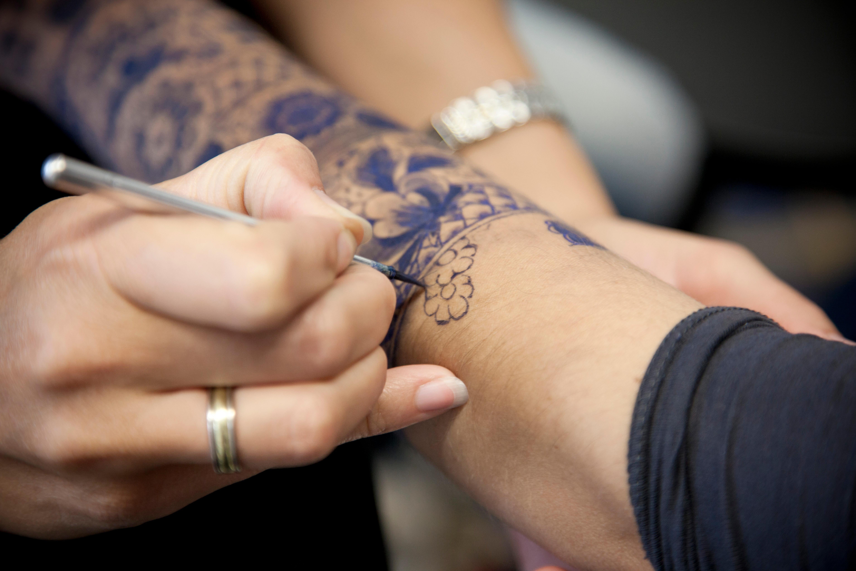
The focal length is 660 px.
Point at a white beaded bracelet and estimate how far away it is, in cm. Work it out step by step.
Location: (495, 112)
Endpoints: (428, 129), (555, 97)
Span in the image = sqrt((555 - 428)**2 + (129 - 97)**2) = 131 px
Actual span ~ 5.9 cm
Depth = focal length * actual span / span in the image = 660 * 5.9 / 131 = 29.7 cm
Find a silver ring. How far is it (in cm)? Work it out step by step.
Location: (222, 430)
Endpoints: (218, 387), (226, 473)
Span in the image = sqrt((226 - 218)**2 + (473 - 387)**2) = 86 px
Actual span ~ 1.9 cm
Depth = focal length * actual span / span in the image = 660 * 1.9 / 86 = 14.6 cm
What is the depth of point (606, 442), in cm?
16.0
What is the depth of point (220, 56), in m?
0.274
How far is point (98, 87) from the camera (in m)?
0.286
